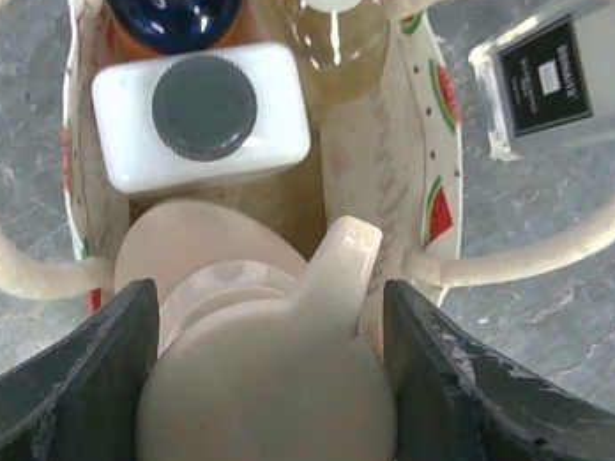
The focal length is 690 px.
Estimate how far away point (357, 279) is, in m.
0.124
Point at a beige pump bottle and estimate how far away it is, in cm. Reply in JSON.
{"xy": [267, 407], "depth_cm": 12.1}
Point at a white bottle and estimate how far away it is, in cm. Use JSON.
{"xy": [197, 119], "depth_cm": 22.8}
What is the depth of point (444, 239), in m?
0.278
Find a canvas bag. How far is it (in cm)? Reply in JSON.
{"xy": [389, 172], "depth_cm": 33.6}
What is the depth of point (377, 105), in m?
0.343
